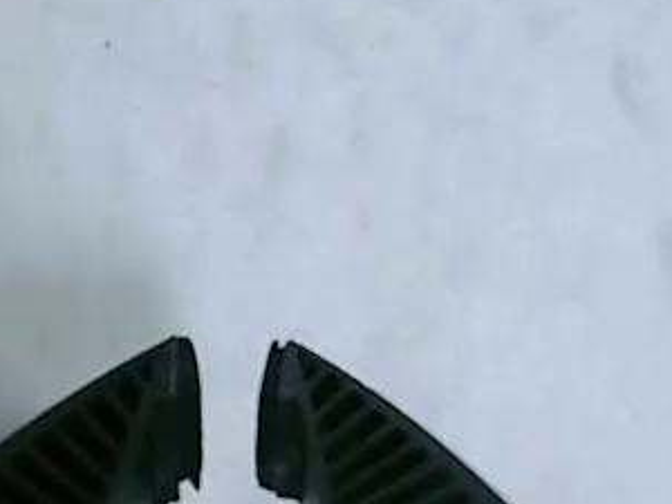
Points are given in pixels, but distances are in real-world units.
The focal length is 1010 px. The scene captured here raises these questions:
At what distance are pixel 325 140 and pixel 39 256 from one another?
54 millimetres

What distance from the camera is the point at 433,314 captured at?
18.4cm

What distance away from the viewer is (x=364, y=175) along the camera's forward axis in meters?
0.179

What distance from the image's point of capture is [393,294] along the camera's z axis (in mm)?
181

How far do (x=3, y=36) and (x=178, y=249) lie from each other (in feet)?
0.142

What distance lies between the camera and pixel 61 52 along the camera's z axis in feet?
0.522

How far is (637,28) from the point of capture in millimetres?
205

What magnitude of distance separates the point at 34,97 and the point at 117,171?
0.017 m

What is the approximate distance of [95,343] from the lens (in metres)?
0.158

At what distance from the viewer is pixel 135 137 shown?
0.535 ft

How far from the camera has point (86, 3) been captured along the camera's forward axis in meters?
0.161

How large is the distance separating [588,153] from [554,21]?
0.026 metres

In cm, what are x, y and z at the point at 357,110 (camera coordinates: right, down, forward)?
(0.4, -2.5, 18.0)

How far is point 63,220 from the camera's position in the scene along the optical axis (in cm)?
15.8

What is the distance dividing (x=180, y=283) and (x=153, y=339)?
0.010 meters

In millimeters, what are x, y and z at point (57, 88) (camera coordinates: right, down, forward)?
(-44, -26, 158)

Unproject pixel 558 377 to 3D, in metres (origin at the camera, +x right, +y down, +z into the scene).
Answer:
(0.042, 0.024, 0.194)

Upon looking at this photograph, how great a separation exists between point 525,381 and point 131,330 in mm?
74
